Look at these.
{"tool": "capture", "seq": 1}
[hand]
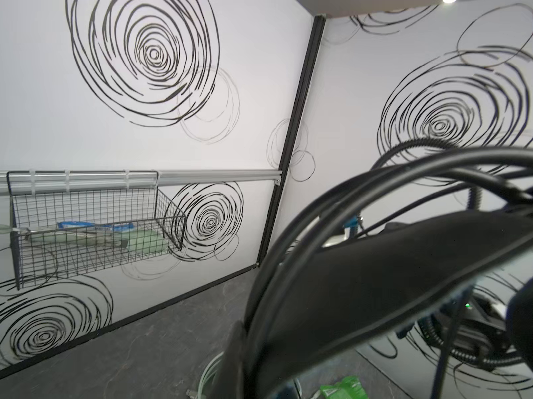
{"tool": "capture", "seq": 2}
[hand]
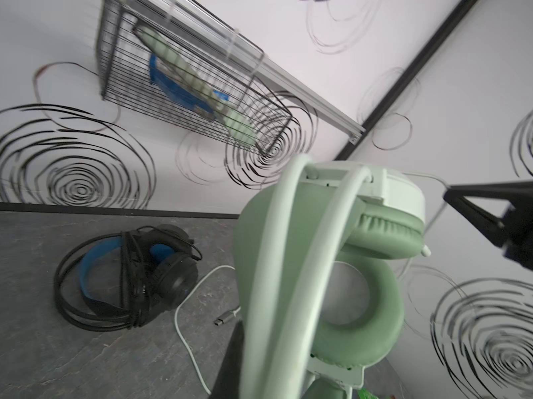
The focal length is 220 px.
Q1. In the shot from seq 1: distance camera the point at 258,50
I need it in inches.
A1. Its depth is about 26.2 inches.

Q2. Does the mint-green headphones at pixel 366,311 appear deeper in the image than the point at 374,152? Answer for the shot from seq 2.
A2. no

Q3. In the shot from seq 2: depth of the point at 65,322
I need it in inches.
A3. Around 12.5 inches.

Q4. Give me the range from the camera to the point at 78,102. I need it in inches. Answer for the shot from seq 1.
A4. Approximately 16.4 inches.

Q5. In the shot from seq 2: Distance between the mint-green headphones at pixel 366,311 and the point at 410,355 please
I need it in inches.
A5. Around 28.0 inches.

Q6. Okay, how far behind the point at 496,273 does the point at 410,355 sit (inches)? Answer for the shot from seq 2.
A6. Just about 3.9 inches.

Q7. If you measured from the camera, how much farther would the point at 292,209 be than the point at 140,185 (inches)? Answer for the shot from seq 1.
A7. About 16.6 inches further away.

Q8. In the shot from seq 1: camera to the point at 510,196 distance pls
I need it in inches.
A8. About 3.7 inches.

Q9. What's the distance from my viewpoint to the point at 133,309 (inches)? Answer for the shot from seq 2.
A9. 12.9 inches from the camera.

